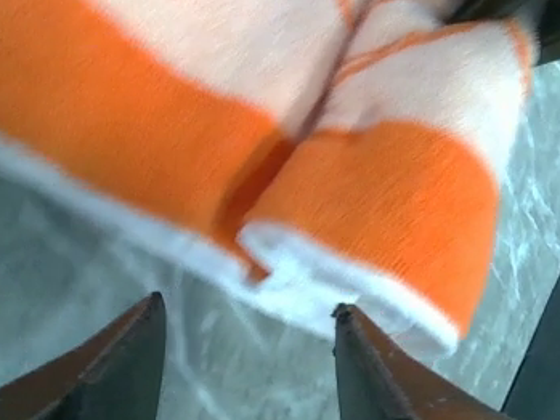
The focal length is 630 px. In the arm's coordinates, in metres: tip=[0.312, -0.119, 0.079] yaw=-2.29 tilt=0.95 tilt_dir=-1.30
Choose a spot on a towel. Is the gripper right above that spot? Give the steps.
Towel: pixel (198, 45)
Spot straight below the gripper: (126, 271)
Gap right in the image ≈ 0.018 m
Gap up in the image ≈ 0.072 m
Image right, in the arm's axes = (cos(yaw), sin(yaw)) = (cos(-2.29), sin(-2.29)) = (-0.659, -0.752)
Image up, in the arm's axes = (-sin(yaw), cos(yaw)) = (0.752, -0.659)
Move = gap right × image right + gap up × image up = 0.018 × (-0.659, -0.752) + 0.072 × (0.752, -0.659) = (0.042, -0.061) m
Target = tip + move = (0.312, -0.119) + (0.042, -0.061) = (0.354, -0.180) m
Length of the move = √(0.042² + (-0.061)²) = 0.074 m
Lined up (within 0.02 m)? 0.074 ≥ 0.02, so no
